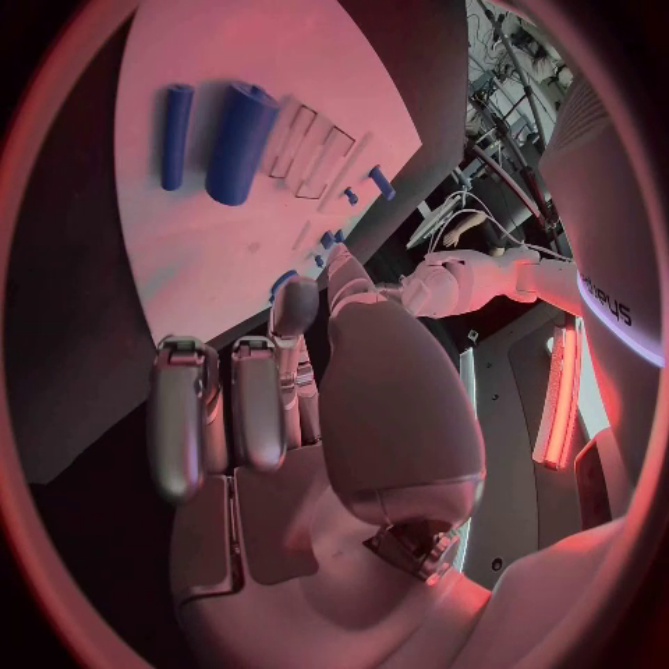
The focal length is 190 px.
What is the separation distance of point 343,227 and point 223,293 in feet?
0.787

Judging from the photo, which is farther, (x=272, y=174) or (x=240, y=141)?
(x=272, y=174)

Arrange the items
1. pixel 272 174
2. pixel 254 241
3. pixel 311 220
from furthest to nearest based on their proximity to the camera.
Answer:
pixel 311 220
pixel 254 241
pixel 272 174

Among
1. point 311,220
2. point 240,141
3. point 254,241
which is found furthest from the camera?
point 311,220

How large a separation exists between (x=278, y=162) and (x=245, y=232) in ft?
0.254

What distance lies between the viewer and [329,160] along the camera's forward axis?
0.151 metres

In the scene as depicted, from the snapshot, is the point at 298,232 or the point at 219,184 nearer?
the point at 219,184

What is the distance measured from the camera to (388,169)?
25.5cm

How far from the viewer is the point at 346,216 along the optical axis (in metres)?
0.310

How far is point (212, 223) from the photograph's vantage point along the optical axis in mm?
138

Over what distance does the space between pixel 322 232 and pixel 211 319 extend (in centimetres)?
21.8

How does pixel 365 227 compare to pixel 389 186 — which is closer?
pixel 389 186

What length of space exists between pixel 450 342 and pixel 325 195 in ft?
9.310

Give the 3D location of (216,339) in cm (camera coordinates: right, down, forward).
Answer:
(-22.5, 1.0, 33.7)

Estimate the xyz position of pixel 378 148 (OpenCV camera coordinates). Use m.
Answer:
(0.064, -0.194, 0.196)

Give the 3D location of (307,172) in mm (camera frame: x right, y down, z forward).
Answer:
(-20, -119, 148)

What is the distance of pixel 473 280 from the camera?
30.8 centimetres

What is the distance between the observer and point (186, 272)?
0.503ft

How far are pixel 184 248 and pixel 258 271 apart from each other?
13.5cm

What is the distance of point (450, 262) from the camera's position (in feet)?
1.097

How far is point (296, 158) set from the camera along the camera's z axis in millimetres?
130

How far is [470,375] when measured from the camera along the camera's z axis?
2185 millimetres

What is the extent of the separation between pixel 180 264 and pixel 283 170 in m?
0.118
